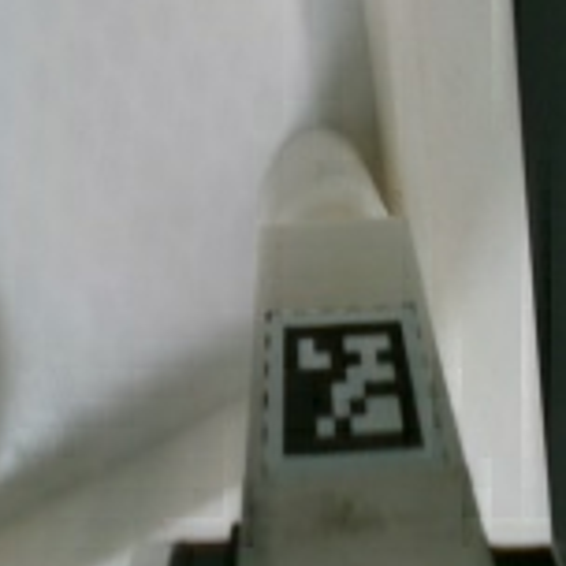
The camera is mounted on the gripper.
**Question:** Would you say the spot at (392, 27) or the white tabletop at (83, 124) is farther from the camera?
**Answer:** the white tabletop at (83, 124)

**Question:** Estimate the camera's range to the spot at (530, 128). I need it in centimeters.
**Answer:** about 16 centimeters

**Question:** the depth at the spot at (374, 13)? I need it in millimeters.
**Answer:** about 142 millimeters

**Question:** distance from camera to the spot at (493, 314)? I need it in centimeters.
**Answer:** about 14 centimeters

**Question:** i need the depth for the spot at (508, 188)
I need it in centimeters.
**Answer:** about 13 centimeters

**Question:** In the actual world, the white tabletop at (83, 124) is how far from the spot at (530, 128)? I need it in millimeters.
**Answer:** about 117 millimeters

